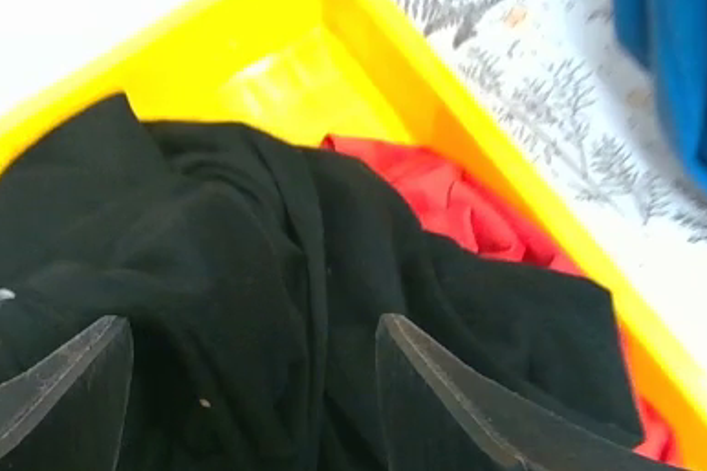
what sideways move puts the gripper in line with the red garment seen at (447,200)? 84 millimeters to the right
What's the along-axis gap between the gripper tips and the red garment seen at (447,200)? Roughly 136 millimeters
